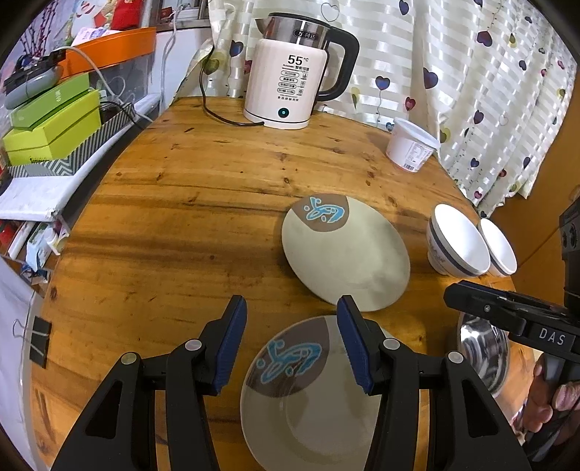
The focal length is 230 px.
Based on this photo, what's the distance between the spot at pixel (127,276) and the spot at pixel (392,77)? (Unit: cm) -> 74.7 cm
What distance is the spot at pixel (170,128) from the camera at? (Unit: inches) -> 13.6 in
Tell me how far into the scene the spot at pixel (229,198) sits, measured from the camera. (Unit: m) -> 0.261 m
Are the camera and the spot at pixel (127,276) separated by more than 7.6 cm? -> yes
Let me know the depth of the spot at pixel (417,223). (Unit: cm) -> 32.1 cm
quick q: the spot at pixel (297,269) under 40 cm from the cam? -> yes
